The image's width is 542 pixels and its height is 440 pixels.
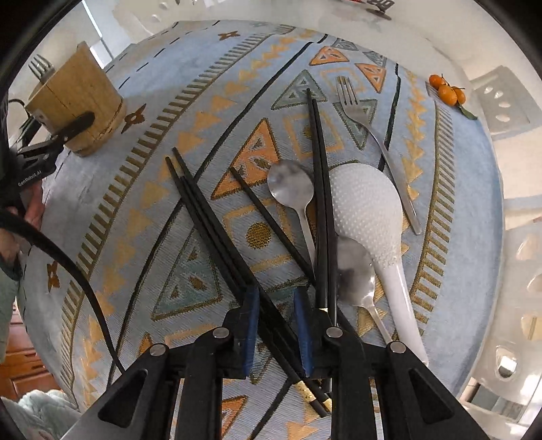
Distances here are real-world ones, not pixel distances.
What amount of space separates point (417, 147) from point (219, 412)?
0.245 meters

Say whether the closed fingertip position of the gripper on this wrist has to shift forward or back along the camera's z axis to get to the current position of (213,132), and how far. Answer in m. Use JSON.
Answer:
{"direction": "forward", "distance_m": 0.030}

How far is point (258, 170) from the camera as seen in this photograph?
0.497ft

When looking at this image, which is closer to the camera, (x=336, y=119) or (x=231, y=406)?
(x=231, y=406)

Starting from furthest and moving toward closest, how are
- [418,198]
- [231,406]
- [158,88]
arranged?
[158,88] → [418,198] → [231,406]

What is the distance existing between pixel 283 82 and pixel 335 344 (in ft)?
0.750

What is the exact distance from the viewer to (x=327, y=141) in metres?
0.156

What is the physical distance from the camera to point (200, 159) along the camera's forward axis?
154mm

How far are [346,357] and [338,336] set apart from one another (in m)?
0.012

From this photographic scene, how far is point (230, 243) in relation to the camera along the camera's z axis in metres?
0.140

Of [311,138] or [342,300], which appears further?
[311,138]

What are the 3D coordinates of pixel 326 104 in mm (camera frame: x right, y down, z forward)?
(53, -131, 166)

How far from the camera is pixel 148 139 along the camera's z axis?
0.160 meters

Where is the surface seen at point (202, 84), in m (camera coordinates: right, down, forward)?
(-0.077, -0.171, 0.174)

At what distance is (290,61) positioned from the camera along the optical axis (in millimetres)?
181

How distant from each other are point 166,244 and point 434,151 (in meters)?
0.268

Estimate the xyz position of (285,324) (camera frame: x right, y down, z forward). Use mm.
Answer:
(8, 56, 129)

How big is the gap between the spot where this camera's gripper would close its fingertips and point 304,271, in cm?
2.7

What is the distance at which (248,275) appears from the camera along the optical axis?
0.441 ft

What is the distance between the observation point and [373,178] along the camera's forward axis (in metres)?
0.145

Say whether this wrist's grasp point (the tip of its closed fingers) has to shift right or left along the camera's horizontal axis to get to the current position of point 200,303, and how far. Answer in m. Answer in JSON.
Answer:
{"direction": "left", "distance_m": 0.050}

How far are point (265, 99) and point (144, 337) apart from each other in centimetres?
23.2

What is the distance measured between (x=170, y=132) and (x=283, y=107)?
109 mm

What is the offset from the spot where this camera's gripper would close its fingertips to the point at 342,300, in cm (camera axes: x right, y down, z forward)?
(4.6, 0.4, 0.0)

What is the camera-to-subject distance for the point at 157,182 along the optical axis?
150 mm

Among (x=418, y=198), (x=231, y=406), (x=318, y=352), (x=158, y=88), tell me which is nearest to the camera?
(x=318, y=352)

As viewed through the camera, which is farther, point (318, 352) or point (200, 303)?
point (200, 303)
